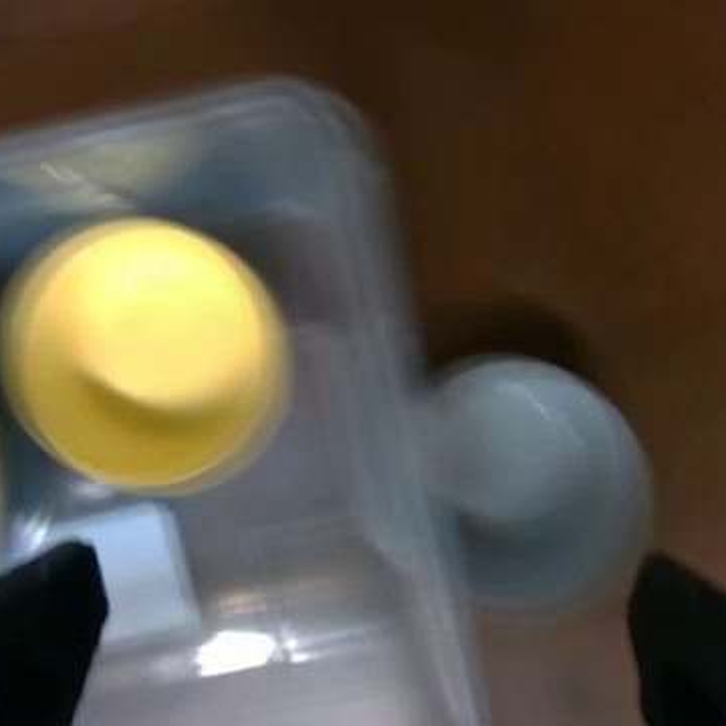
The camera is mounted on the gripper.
I want to know the distance between the gripper fingertips and the yellow cup at (142, 339). Roughly is fine.
Distance from the fingertips to the yellow cup at (142, 339): 250 millimeters.
In camera terms, does the TCP go up or down to point at the container at (289, 624)?
To line up on the container at (289, 624), the camera view shows the gripper should go down.
Is the container at (289, 624) on the gripper's right or left side?
Measured against the claw, the container at (289, 624) lies left.
What forward advance puts the fingertips level with the container at (289, 624)? Roughly is fine.
The gripper's remaining advance to be level with the container at (289, 624) is 197 millimeters.
